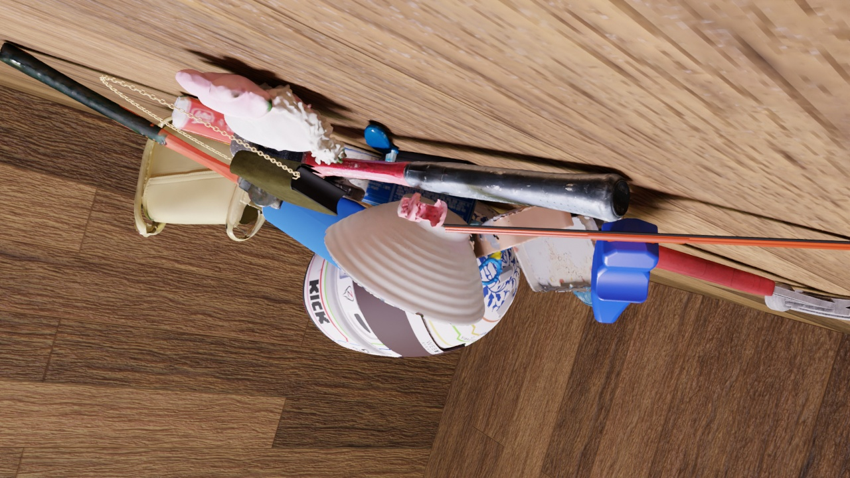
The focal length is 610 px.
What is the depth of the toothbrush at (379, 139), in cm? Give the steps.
Edges: (366, 126), (397, 155)
True span across the line of sight ≈ 3.6 cm
Span in pixels = √((397 - 366)² + (155 - 126)²) = 42 px
Depth = focal length × true span / span in pixels = 610 × 3.6 / 42 = 52.3 cm
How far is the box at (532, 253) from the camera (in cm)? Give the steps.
Edges: (475, 246), (594, 246)
True span across the line of sight ≈ 12.4 cm
Span in pixels = 594 - 475 = 119 px
Depth = focal length × true span / span in pixels = 610 × 12.4 / 119 = 63.6 cm
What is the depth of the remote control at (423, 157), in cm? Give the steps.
Edges: (386, 160), (474, 163)
True span across the line of sight ≈ 8.2 cm
Span in pixels = √((474 - 386)² + (163 - 160)²) = 88 px
Depth = focal length × true span / span in pixels = 610 × 8.2 / 88 = 56.8 cm
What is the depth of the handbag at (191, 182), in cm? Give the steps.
Edges: (134, 217), (264, 217)
True span across the line of sight ≈ 17.9 cm
Span in pixels = 264 - 134 = 130 px
Depth = focal length × true span / span in pixels = 610 × 17.9 / 130 = 84.0 cm
